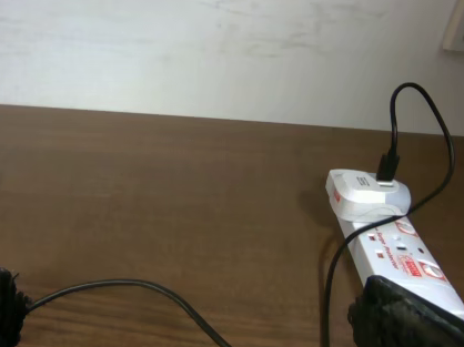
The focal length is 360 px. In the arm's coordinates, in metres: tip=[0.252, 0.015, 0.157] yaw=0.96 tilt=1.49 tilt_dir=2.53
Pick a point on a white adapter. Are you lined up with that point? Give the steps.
White adapter: at (390, 253)
Going straight down, the gripper lands: below the image
Offset right in the image ≈ 0.178 m
Offset up in the image ≈ 0.168 m
Image right, in the arm's axes = (cos(yaw), sin(yaw)) = (cos(0.96), sin(0.96)) = (0.574, 0.819)
Image up, in the arm's axes = (-sin(yaw), cos(yaw)) = (-0.819, 0.574)
Move = offset right × image right + offset up × image up = 0.178 × (0.574, 0.819) + 0.168 × (-0.819, 0.574) = (-0.035, 0.242) m
Target = tip + move = (0.252, 0.015) + (-0.035, 0.242) = (0.217, 0.257) m
Distance to move = √((-0.035)² + 0.242²) = 0.245 m
Lined up (within 0.02 m)? 0.245 ≥ 0.02, so no
